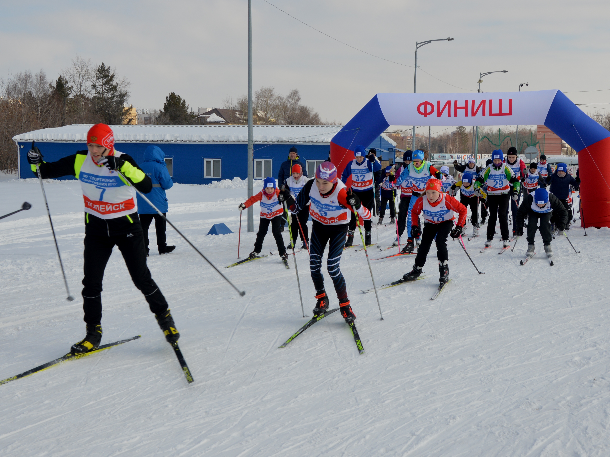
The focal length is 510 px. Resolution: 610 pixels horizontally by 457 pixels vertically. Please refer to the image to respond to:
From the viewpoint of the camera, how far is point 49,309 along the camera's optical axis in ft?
17.9

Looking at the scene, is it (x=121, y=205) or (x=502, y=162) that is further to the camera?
(x=502, y=162)

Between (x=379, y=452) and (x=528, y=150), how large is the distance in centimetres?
2264

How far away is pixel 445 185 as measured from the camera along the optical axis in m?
9.34

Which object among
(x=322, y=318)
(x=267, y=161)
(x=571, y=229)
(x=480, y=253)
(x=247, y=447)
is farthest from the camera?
(x=267, y=161)

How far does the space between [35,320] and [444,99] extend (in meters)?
9.48

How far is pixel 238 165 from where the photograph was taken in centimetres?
2584

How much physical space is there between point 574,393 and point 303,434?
5.98 feet

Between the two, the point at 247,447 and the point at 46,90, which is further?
the point at 46,90

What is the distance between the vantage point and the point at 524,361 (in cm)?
392

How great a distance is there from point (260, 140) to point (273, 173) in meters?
1.94

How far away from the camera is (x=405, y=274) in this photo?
6721 mm

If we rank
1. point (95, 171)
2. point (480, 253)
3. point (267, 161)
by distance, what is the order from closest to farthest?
point (95, 171) < point (480, 253) < point (267, 161)

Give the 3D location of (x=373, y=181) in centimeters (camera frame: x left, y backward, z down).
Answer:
(-132, -992, -90)

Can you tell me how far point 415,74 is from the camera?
20.9 m

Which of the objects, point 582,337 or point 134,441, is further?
point 582,337

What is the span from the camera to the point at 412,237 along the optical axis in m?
6.57

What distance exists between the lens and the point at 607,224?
412 inches

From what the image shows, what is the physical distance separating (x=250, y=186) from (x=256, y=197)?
387 centimetres

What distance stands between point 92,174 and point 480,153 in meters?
78.2

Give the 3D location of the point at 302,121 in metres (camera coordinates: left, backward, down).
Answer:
(0.39, -65.58, -13.57)

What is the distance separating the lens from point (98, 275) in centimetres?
414

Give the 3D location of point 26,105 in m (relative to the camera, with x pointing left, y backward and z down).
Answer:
(20.99, -38.83, -9.26)
